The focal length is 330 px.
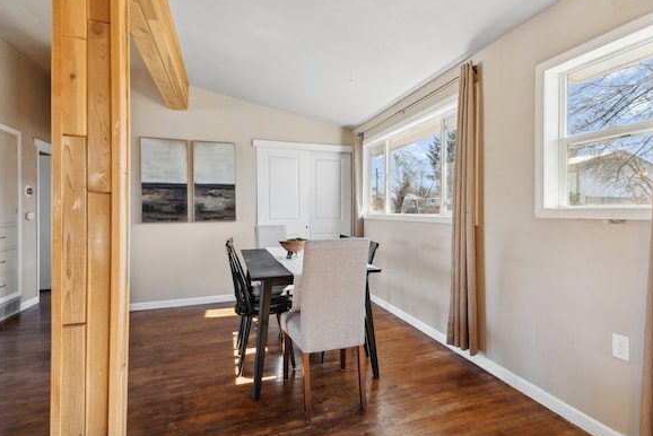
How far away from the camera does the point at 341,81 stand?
348 centimetres

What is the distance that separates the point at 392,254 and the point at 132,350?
9.14ft

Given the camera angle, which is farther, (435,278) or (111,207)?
(435,278)

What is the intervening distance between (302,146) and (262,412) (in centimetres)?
351

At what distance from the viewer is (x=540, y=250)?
211 centimetres

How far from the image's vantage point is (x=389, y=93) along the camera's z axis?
11.7 feet

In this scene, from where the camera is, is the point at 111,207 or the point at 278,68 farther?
the point at 278,68

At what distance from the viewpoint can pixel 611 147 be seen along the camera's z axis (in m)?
1.78

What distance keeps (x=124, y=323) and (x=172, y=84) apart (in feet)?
9.05

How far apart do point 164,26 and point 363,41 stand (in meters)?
1.52

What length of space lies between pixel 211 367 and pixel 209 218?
2207mm

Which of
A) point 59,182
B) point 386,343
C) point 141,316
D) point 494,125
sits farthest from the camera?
point 141,316

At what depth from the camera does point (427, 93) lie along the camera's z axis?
319 centimetres

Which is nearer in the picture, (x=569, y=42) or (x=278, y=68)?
(x=569, y=42)

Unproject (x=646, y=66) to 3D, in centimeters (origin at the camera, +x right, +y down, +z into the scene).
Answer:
(162, -77, 163)

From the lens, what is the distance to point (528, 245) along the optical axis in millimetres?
2188

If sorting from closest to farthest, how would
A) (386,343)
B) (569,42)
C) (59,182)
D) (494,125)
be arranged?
(59,182), (569,42), (494,125), (386,343)

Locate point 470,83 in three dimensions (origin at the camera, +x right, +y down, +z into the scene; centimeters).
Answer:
(112, -105, 252)

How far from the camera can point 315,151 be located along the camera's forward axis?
4881mm

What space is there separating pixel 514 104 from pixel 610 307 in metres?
1.37

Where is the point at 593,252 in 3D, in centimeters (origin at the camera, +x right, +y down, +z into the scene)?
(147, 19, 180)

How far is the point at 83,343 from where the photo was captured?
131 cm

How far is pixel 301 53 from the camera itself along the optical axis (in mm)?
3023
